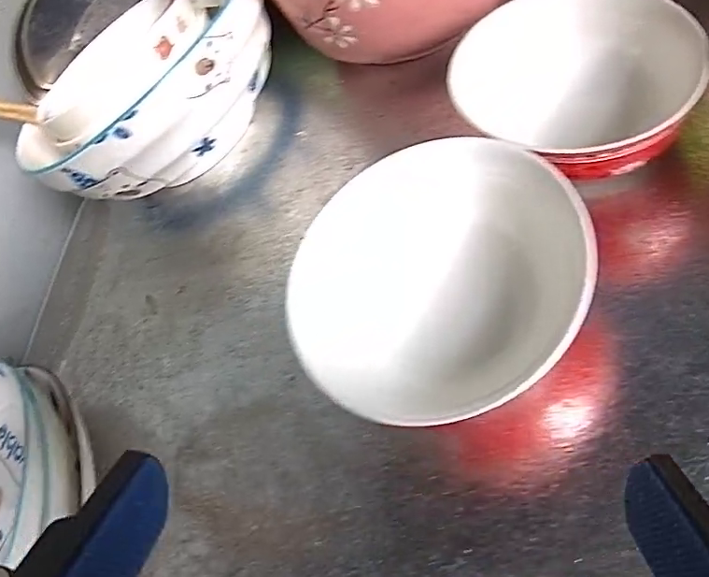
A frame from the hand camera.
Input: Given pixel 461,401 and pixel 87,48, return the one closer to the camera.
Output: Pixel 461,401
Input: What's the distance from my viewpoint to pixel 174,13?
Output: 11.4 inches
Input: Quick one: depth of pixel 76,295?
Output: 14.8 inches
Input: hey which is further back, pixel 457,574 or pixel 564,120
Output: Pixel 564,120
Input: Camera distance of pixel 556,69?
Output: 9.7 inches
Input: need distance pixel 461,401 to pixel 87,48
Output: 14.1 inches
